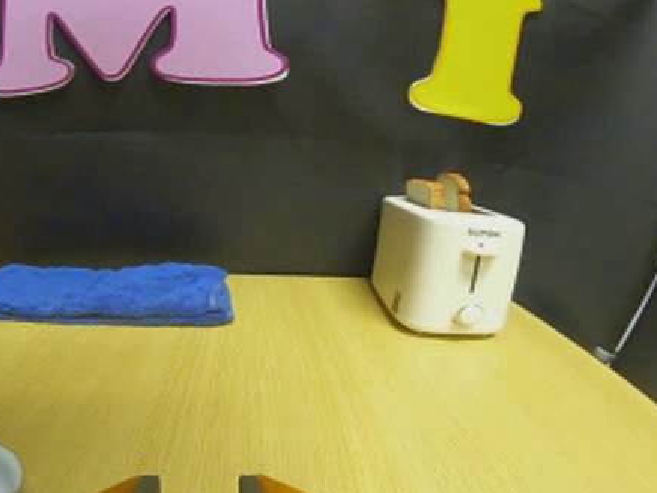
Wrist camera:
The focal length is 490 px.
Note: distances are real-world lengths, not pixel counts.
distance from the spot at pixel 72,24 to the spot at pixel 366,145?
Roughly 42.3cm
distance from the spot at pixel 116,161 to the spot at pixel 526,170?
Roughly 57.5cm
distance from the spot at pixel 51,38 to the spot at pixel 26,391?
Roughly 50.4cm
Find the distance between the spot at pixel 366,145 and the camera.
Roughly 63.1cm
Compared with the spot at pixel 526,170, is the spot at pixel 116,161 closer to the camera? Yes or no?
Yes
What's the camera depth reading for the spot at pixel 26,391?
Roughly 32.8cm
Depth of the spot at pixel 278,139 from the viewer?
Roughly 61.0cm
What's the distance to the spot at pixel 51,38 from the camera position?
Roughly 50.4cm
